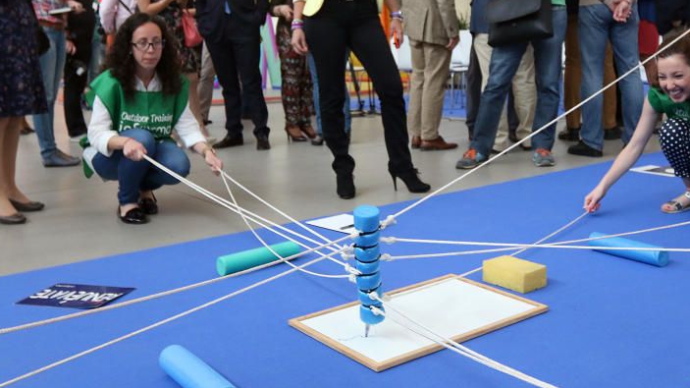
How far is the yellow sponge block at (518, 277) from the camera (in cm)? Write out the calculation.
Edges: (482, 265), (547, 283)
Actual size ~ 18.6 cm
Size in pixels = sqrt((547 - 482)**2 + (283 - 265)**2) = 67 px
Focal length ~ 760 px
Depth = focal length * actual size / size in pixels = 760 * 18.6 / 67 = 211.0 cm
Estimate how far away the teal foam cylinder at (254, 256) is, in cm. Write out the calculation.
Edges: (216, 268), (301, 246)
Actual size ~ 27.2 cm
Size in pixels = sqrt((301 - 216)**2 + (268 - 246)**2) = 88 px
Depth = focal length * actual size / size in pixels = 760 * 27.2 / 88 = 234.9 cm
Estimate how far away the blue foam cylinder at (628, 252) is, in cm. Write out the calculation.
Edges: (589, 239), (669, 259)
Actual size ~ 25.1 cm
Size in pixels = sqrt((669 - 589)**2 + (259 - 239)**2) = 82 px
Depth = focal length * actual size / size in pixels = 760 * 25.1 / 82 = 232.6 cm
